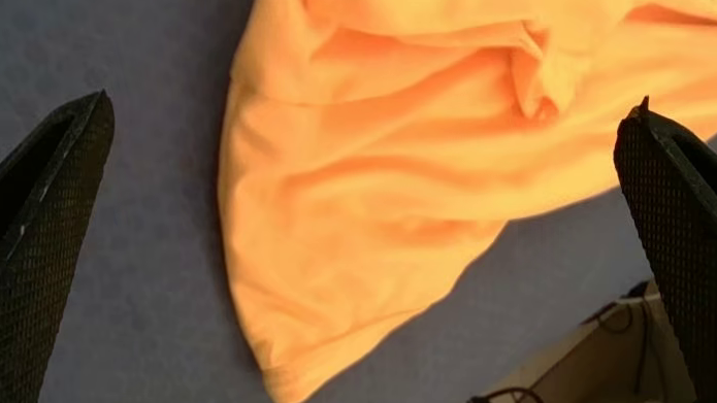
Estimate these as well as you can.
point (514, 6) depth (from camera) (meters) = 0.223
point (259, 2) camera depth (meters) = 0.197
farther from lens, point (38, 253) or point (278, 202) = point (278, 202)
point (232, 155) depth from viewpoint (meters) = 0.205
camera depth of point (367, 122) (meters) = 0.228
